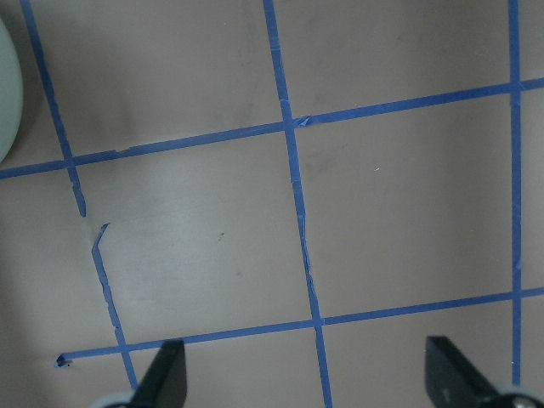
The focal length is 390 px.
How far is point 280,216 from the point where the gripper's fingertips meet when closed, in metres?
0.290

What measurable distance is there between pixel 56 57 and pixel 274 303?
359 mm

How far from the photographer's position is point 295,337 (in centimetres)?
48.7

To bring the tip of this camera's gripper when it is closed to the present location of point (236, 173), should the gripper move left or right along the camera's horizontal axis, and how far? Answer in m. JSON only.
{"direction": "left", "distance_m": 0.052}

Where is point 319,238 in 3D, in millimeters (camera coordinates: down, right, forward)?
(38, 53, 452)

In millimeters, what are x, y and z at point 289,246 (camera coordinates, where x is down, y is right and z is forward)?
(48, 19, 456)

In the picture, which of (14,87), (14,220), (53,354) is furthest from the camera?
(53,354)

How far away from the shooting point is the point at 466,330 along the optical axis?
0.480m

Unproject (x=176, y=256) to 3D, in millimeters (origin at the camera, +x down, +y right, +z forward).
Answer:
(60, -113, 462)

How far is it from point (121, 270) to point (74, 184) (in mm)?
113

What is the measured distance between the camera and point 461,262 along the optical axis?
45.6 centimetres

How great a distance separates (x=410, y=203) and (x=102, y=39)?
0.369 m

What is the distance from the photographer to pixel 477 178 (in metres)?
0.429

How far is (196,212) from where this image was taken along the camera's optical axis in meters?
0.447

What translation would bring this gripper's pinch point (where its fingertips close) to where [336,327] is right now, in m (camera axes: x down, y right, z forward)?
(0.092, 0.065, 0.322)

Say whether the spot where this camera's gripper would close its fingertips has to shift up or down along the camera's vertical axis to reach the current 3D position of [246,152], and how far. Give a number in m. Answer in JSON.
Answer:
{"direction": "up", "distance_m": 0.115}

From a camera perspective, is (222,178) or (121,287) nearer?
(222,178)

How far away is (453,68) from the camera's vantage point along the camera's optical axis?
1.315ft

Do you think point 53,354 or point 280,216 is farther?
point 53,354

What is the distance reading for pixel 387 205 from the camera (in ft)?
1.445

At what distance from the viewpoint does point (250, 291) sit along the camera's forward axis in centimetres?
47.1

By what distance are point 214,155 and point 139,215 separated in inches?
4.38

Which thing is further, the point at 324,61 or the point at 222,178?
the point at 222,178

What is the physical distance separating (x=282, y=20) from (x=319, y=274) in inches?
10.94

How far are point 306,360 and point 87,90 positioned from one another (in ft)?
1.323

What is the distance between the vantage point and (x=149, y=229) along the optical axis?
45.4 cm

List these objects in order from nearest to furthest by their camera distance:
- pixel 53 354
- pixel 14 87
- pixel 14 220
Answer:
pixel 14 87
pixel 14 220
pixel 53 354
